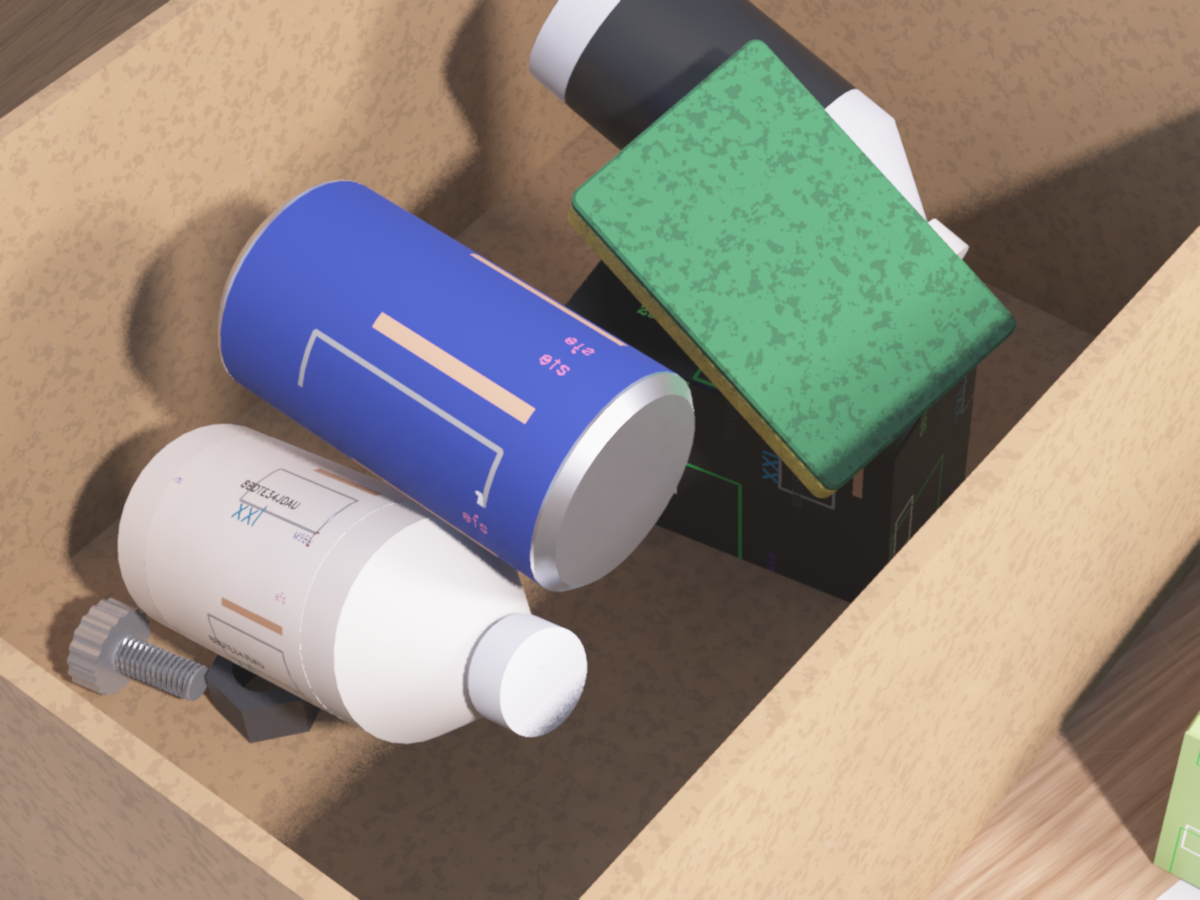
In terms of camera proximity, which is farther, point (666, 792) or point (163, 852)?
point (666, 792)

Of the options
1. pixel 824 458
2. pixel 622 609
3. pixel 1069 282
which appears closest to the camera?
pixel 824 458

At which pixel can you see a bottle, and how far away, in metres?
(340,590), 0.637 metres

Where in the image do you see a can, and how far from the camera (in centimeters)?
(456, 382), 61.2 centimeters

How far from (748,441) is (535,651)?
0.137m

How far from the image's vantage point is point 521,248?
2.875 feet

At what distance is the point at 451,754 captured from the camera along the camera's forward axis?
0.728 meters

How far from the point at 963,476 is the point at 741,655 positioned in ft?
0.333

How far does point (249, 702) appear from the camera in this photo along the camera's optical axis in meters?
0.723

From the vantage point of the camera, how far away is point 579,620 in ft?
2.494

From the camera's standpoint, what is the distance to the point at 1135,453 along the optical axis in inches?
25.69

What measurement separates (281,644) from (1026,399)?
29.2 cm

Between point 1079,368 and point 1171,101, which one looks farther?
point 1171,101

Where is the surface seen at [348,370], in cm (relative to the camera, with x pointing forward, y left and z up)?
(62.7, 6.6, 2.1)

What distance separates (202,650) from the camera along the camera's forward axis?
2.489ft

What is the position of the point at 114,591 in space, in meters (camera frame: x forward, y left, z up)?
(0.776, 0.158, -0.046)

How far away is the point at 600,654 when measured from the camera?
751mm

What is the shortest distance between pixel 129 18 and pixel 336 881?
1.639 m

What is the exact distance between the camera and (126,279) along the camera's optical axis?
29.27 inches
